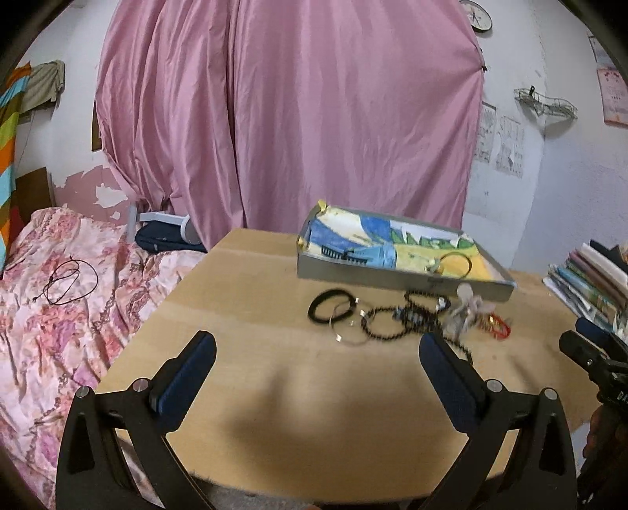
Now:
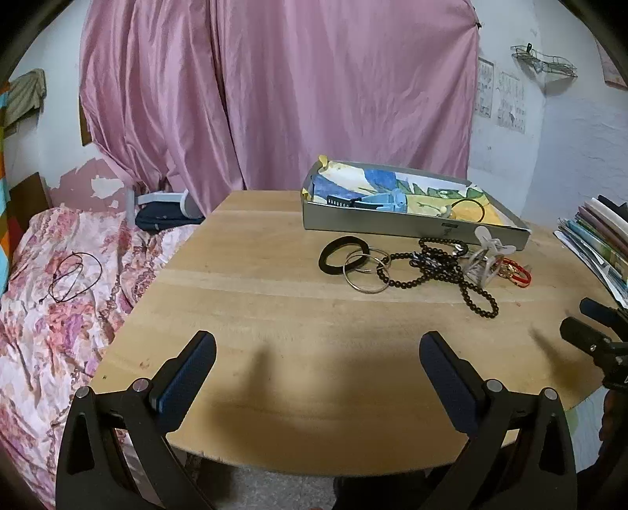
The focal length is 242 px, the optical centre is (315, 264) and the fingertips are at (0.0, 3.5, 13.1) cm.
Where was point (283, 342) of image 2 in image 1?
[270, 384]
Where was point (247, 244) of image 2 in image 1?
[243, 286]
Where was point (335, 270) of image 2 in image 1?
[322, 321]
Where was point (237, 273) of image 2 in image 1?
[231, 315]
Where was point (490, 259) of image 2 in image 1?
[469, 315]
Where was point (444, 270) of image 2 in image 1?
[424, 325]
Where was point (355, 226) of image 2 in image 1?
[345, 278]
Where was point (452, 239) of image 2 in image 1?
[437, 293]
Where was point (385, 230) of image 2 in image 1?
[373, 283]
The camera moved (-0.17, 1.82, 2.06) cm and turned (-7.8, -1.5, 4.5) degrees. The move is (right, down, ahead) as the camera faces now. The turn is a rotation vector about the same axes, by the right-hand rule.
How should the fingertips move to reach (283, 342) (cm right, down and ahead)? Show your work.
In image 1: (270, 384)
Lens distortion: too large to triangulate
Depth by eye: about 16.3 cm
Right of the camera: about -2.3 cm
Down from the camera: about 5.5 cm
From the fingertips = (right, down, depth) - fingertips = (-2.3, 5.5, 16.3) - (0.0, 3.5, 13.1) = (-2.3, 2.0, 3.2) cm
Between the fingers? no
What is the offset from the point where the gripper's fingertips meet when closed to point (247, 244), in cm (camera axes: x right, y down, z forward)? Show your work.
In image 1: (243, 286)
Lens distortion: too large to triangulate
Depth by eye: about 26.6 cm
Right of the camera: about -7.7 cm
Down from the camera: about -2.3 cm
From the fingertips = (right, down, depth) - fingertips = (-7.7, -2.3, 26.6) - (0.0, 3.5, 13.1) = (-7.7, -5.8, 13.5) cm
Between the fingers? no
